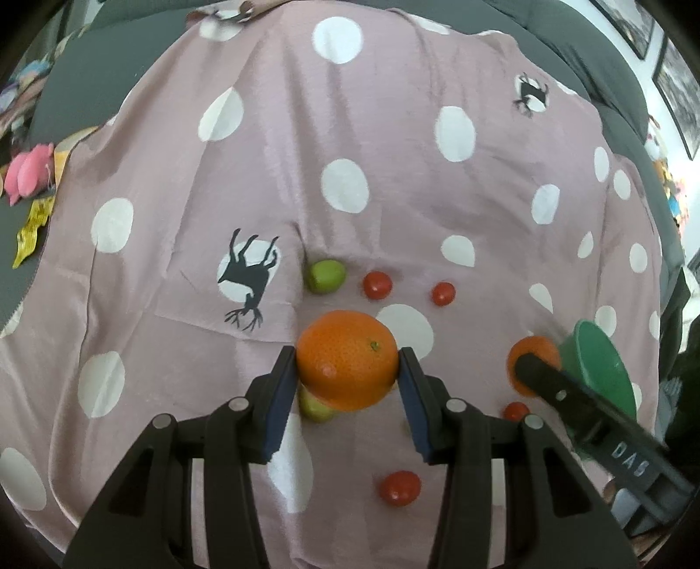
Prompt: Which object is larger in real-world size, the tomato near column 399, row 489 or the orange near column 346, row 352?
Response: The orange.

Prompt: Does the orange near column 346, row 352 need to move down or up in the image so that it reaches the tomato near column 399, row 489?
Response: Down.

Prompt: Compared with the tomato near column 399, row 489, is the lime-green fruit near column 327, row 275 down or up in the picture?
Response: Up.

Prompt: Which is it for the lime-green fruit near column 327, row 275 to reach the tomato near column 399, row 489: farther from the camera, or closer to it?
Response: Closer.

Prompt: Camera-relative depth: does the orange near column 346, row 352 move closer or farther to get to the lime-green fruit near column 327, row 275?
Response: Farther.

